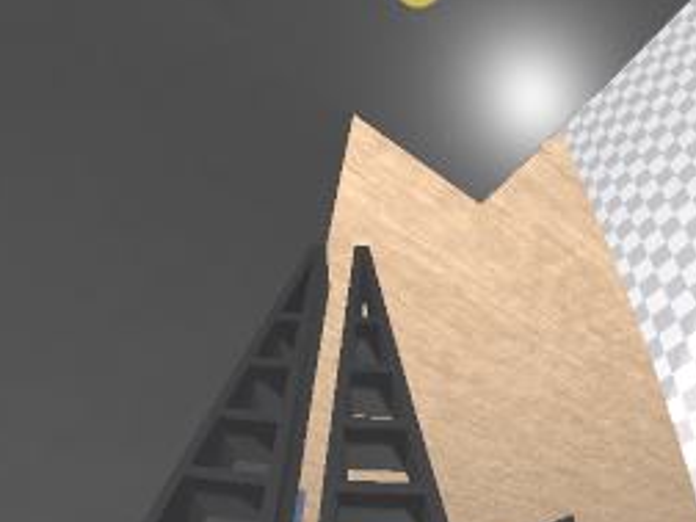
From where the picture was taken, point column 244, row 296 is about 32.3 inches away.
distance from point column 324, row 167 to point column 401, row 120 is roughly 24.9 inches
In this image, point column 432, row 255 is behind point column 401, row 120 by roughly 50.2 inches.
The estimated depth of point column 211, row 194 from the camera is 35.5 inches.
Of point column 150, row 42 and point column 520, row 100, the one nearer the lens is point column 520, row 100.
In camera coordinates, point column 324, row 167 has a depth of 45.6 inches.
